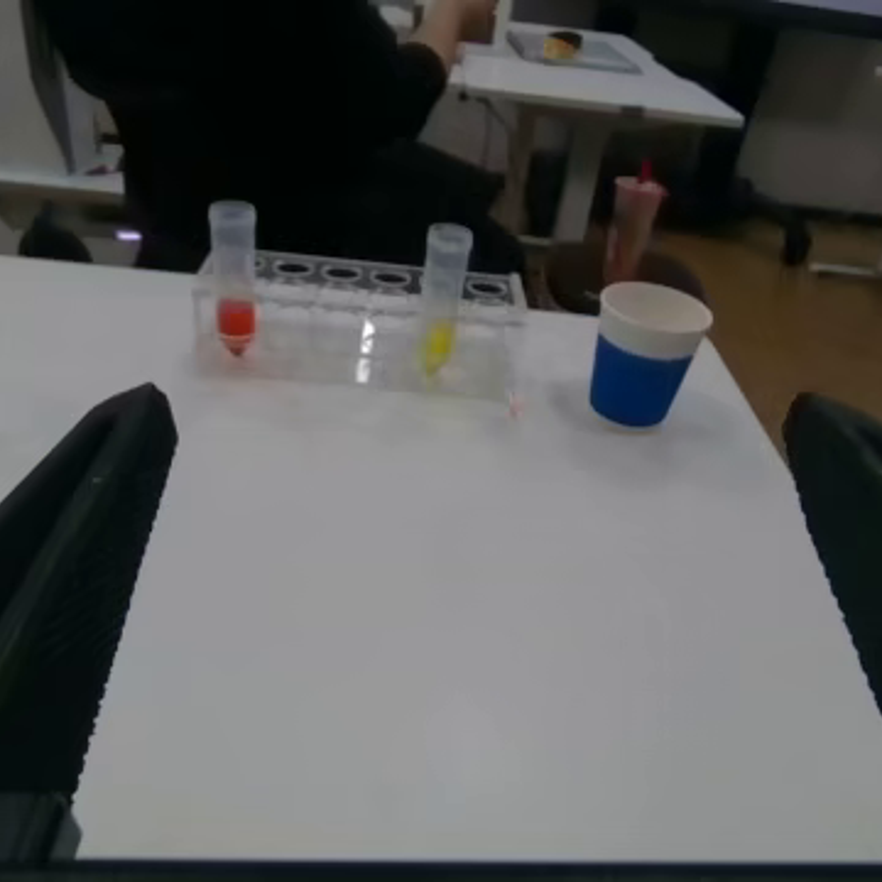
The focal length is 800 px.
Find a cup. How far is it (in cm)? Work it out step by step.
Position in the image: (657, 319)
Opposite edges: (642, 426), (659, 285)
Apparent size = √((659 - 642)² + (426 - 285)²) = 142 px
Actual size ≈ 10.6 cm
Depth = focal length × actual size / apparent size = 800 × 10.6 / 142 = 59.7 cm
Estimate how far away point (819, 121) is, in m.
3.279
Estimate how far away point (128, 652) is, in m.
0.386
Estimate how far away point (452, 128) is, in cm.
317.4
